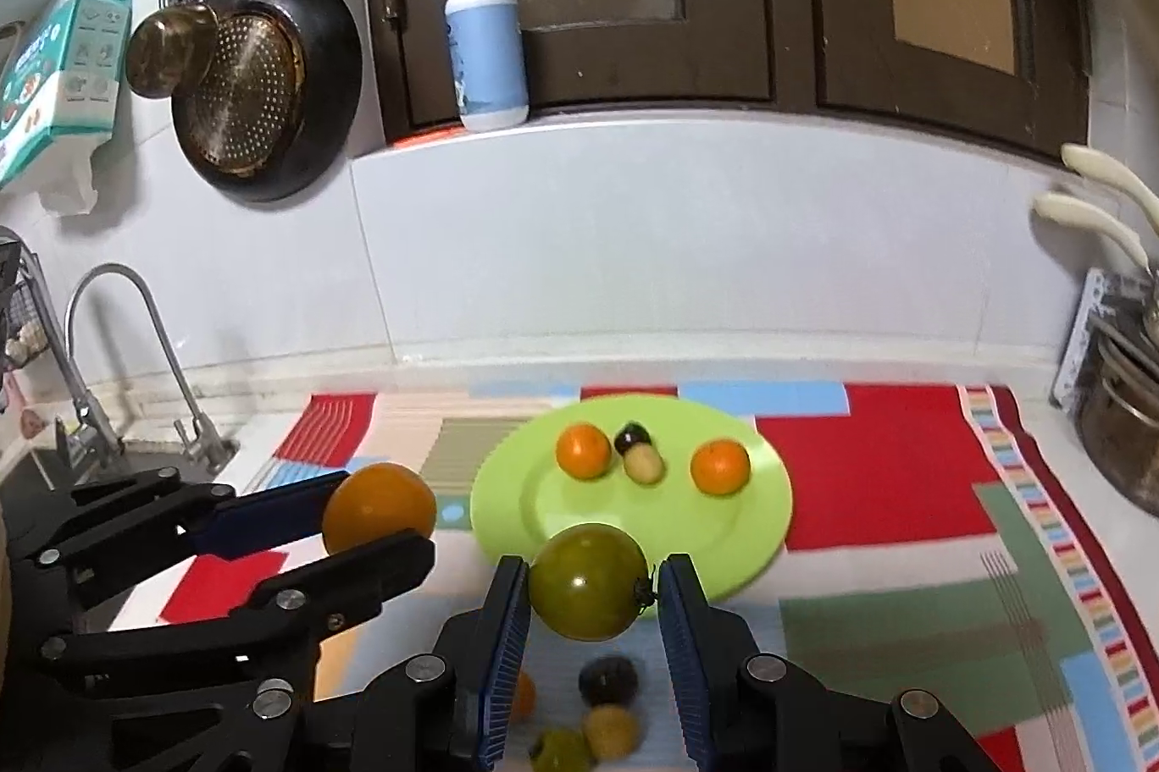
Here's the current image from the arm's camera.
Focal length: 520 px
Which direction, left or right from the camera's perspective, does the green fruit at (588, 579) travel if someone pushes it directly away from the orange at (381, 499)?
right

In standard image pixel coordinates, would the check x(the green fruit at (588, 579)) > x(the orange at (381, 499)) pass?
yes

